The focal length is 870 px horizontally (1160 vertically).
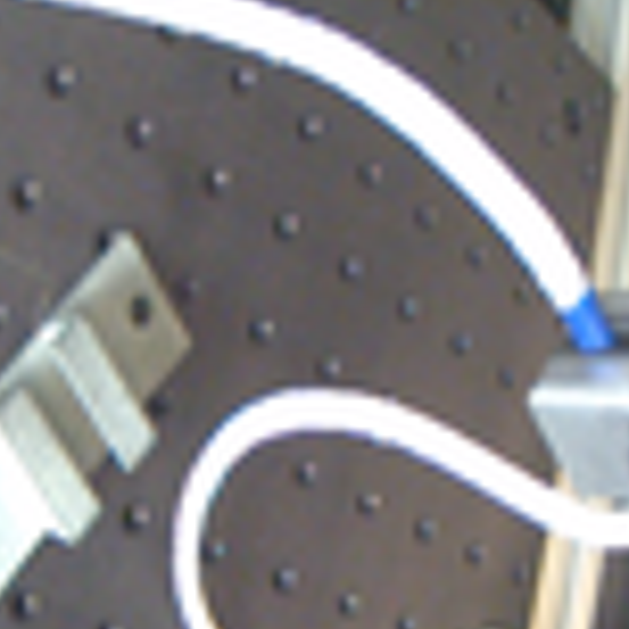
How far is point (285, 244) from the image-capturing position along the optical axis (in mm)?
258

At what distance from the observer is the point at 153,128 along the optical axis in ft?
0.77

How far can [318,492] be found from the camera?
0.853ft

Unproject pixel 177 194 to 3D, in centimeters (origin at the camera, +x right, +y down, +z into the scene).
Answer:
(-3.8, -2.5, 23.9)

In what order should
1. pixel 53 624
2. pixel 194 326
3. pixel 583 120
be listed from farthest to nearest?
1. pixel 583 120
2. pixel 194 326
3. pixel 53 624

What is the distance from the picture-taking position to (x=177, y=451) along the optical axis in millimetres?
235

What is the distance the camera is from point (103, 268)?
222mm

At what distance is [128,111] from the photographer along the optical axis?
231 mm

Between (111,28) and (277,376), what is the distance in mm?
88

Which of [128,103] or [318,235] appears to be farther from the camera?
[318,235]

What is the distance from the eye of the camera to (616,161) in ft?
1.17

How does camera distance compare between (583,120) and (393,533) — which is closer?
(393,533)

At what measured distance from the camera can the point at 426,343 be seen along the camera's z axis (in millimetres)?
286

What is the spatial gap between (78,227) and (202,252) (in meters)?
0.04

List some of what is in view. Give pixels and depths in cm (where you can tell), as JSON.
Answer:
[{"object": "cable", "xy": [368, 70]}, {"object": "clip", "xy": [28, 442], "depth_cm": 18.5}]

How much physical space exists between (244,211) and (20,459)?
92 millimetres

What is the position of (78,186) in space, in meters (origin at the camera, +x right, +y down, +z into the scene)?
(-0.062, -0.026, 0.223)

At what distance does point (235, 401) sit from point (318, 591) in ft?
0.17
